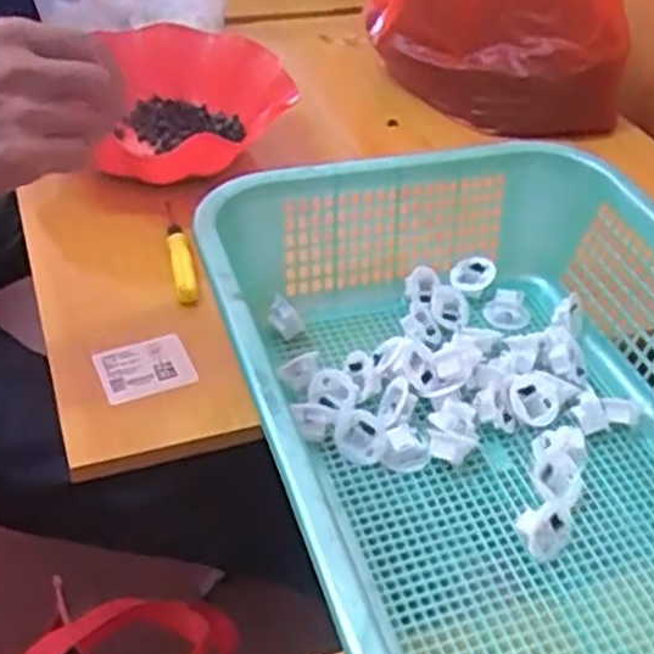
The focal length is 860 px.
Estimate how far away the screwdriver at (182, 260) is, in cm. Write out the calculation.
Edge pixels: (168, 201), (189, 307)
Real size across the line of sight ~ 8.3 cm
Size in pixels = sqrt((189 - 168)**2 + (307 - 201)**2) = 108 px
Distance = focal length * real size / size in pixels = 860 * 8.3 / 108 = 66.1 cm
